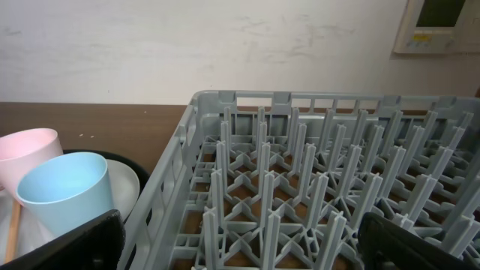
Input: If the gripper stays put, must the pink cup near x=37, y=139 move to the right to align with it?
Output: yes
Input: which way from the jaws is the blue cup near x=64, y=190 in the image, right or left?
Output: left
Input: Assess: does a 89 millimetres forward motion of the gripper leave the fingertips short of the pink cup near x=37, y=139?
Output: yes
